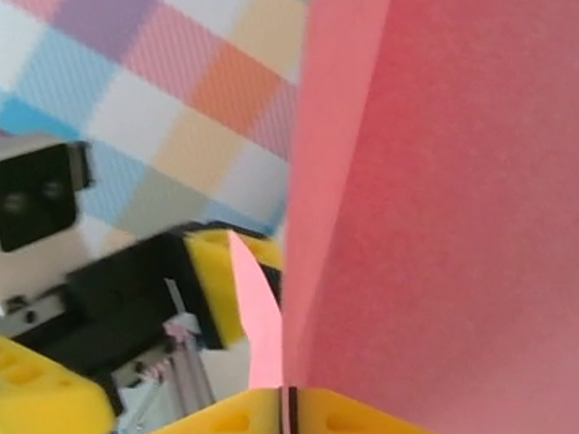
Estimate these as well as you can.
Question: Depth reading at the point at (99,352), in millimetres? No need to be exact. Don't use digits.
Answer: Two hundred eighty-eight millimetres.

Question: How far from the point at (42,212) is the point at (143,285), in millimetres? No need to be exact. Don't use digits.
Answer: Sixty-two millimetres.

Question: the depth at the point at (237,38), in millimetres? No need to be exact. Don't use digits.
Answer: Seven hundred forty millimetres.

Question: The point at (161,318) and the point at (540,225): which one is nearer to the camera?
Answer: The point at (540,225).

